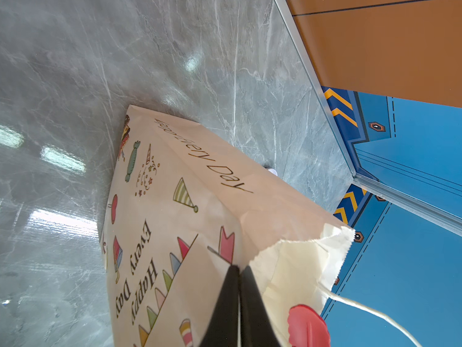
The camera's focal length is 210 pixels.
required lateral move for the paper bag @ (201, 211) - Left.
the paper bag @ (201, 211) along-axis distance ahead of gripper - 1.1 inches.
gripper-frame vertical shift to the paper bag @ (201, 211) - Up 0.5 inches.
